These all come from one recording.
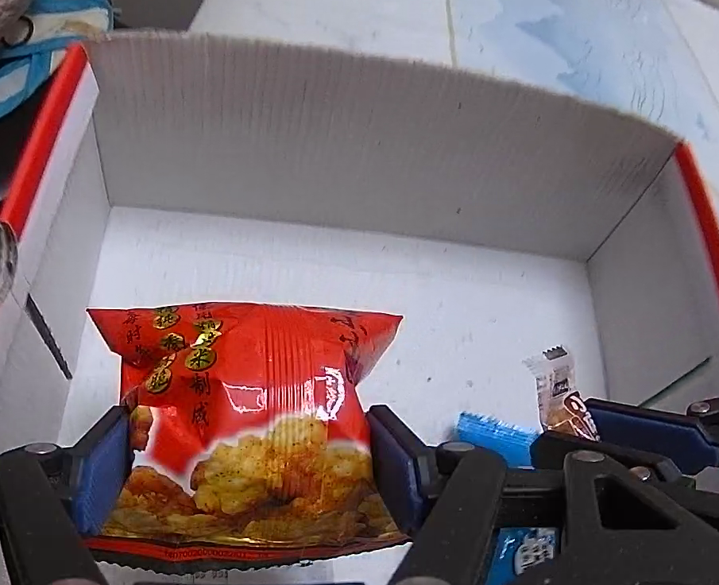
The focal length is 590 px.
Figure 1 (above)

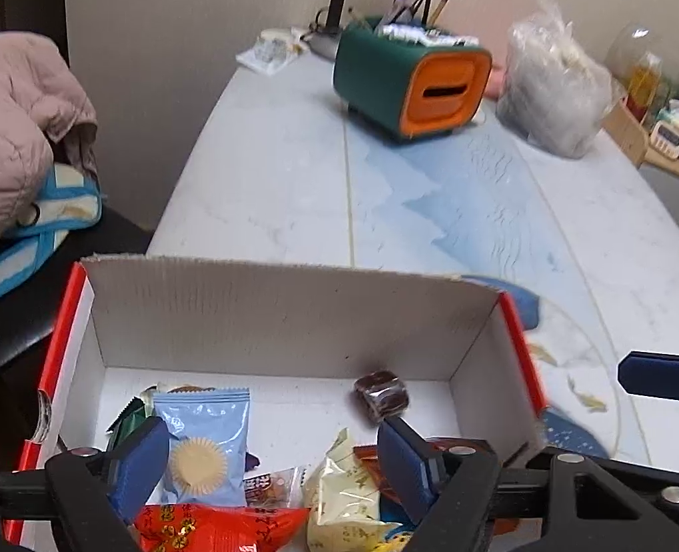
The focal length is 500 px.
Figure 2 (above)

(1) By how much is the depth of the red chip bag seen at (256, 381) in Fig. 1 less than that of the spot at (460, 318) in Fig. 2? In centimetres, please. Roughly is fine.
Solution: 21
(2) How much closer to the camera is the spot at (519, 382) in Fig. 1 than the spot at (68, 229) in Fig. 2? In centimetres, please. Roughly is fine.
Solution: 55
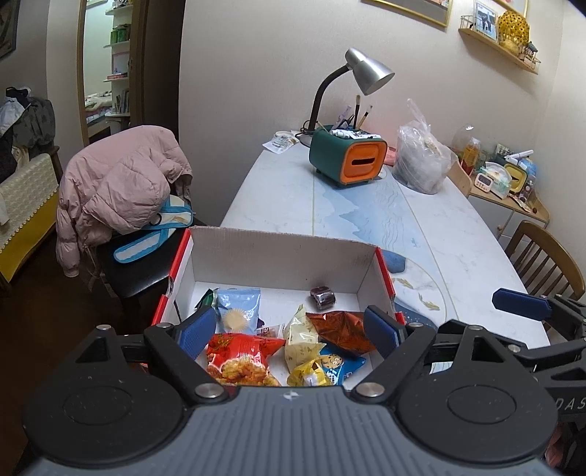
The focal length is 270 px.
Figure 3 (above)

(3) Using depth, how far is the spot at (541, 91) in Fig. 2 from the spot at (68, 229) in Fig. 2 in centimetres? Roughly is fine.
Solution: 88
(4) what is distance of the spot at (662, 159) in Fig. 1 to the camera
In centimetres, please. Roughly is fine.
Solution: 27
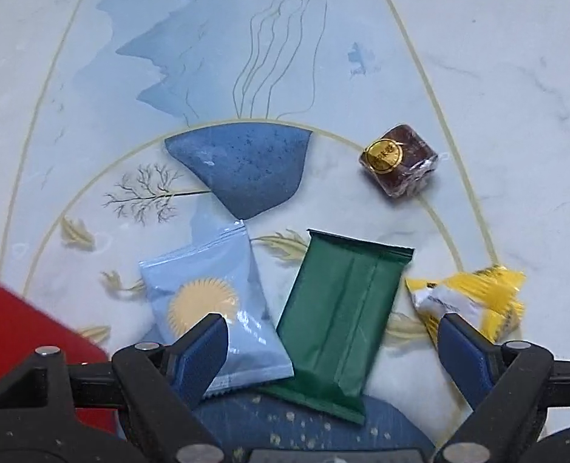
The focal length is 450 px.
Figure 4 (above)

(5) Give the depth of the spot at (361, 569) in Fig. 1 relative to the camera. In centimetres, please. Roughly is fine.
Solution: 22
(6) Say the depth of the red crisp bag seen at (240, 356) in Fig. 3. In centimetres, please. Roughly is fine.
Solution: 26
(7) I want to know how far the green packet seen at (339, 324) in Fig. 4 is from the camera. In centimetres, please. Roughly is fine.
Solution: 21
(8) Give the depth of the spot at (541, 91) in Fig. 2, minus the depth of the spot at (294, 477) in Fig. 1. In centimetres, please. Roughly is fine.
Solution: 61
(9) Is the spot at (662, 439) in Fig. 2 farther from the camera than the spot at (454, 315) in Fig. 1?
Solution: yes
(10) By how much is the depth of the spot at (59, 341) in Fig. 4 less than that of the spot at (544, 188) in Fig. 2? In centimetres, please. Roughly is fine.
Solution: 52
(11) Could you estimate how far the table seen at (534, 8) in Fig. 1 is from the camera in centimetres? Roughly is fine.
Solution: 49
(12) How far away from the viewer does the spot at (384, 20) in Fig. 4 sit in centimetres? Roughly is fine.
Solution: 32
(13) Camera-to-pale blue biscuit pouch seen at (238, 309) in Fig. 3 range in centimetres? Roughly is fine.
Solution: 36
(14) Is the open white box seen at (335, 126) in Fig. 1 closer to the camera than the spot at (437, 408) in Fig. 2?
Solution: yes
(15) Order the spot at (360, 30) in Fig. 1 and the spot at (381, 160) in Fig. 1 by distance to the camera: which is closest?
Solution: spot at (381, 160) in Fig. 1
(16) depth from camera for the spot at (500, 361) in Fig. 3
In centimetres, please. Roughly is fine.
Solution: 6
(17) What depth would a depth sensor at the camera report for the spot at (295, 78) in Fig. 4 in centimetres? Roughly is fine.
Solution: 30
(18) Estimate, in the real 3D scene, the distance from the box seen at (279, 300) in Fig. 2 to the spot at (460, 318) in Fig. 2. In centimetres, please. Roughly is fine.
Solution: 13
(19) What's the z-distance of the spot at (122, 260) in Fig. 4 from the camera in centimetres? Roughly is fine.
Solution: 25
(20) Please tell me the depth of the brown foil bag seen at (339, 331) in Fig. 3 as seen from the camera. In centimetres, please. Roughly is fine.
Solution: 33
